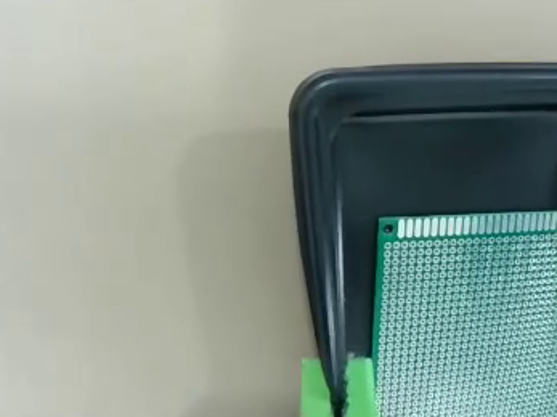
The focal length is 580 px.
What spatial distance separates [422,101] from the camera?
11.7 cm

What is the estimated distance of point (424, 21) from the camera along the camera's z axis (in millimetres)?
147

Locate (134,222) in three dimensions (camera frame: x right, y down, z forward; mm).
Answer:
(-39, 4, 154)

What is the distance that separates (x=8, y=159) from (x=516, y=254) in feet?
0.467

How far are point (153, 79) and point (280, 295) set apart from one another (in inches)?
2.74

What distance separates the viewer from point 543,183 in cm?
14.8

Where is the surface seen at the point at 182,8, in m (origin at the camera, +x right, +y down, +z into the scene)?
(-0.025, -0.050, 0.140)

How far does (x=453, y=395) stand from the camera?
16.6 centimetres

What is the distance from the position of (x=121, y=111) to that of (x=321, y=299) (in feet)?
0.231

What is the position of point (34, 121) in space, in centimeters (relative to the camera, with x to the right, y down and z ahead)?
(-6.5, -2.3, 14.3)

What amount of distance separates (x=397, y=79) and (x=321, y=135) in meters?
0.019

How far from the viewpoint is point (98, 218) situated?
0.152 meters

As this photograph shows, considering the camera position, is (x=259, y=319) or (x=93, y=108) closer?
(x=93, y=108)

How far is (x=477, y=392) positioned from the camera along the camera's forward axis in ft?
0.549

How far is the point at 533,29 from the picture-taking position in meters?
0.150

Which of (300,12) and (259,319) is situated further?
(259,319)

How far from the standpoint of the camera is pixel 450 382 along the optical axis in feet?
0.541

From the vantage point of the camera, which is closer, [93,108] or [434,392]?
[93,108]

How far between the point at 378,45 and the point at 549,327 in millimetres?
100

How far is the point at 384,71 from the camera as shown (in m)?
0.112

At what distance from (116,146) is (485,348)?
4.73 inches
